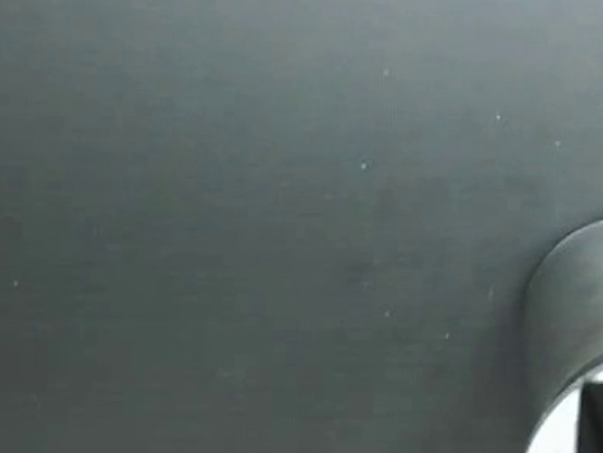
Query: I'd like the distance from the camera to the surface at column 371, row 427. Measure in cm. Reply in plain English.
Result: Relative to the camera, the surface at column 371, row 427 sits at a depth of 55.7 cm.
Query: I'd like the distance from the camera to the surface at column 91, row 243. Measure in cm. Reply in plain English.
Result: Relative to the camera, the surface at column 91, row 243 sits at a depth of 57.0 cm.
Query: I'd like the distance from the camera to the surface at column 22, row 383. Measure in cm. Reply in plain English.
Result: Relative to the camera, the surface at column 22, row 383 sits at a depth of 59.0 cm.
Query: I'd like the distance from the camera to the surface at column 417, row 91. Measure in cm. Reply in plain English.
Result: Relative to the camera, the surface at column 417, row 91 sits at a depth of 52.7 cm.
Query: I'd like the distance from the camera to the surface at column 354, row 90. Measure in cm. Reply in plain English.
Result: Relative to the camera, the surface at column 354, row 90 sits at a depth of 53.2 cm.
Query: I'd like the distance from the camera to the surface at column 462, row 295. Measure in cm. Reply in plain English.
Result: Relative to the camera, the surface at column 462, row 295 sits at a depth of 53.7 cm.
